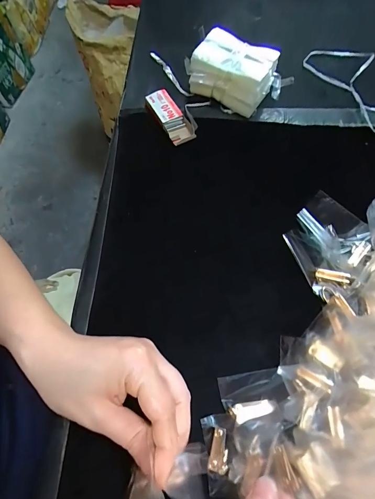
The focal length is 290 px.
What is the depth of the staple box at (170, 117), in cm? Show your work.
Opposite edges: (153, 92), (188, 141)
Physical size ~ 7.7 cm
Size in the image = sqrt((188 - 153)**2 + (141 - 92)**2) = 60 px
Distance = focal length * physical size / size in the image = 290 * 7.7 / 60 = 37.2 cm
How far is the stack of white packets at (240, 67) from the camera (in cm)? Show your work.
Opposite edges: (191, 56), (270, 87)
Physical size ~ 11.2 cm
Size in the image = sqrt((270 - 191)**2 + (87 - 56)**2) = 85 px
Distance = focal length * physical size / size in the image = 290 * 11.2 / 85 = 38.2 cm
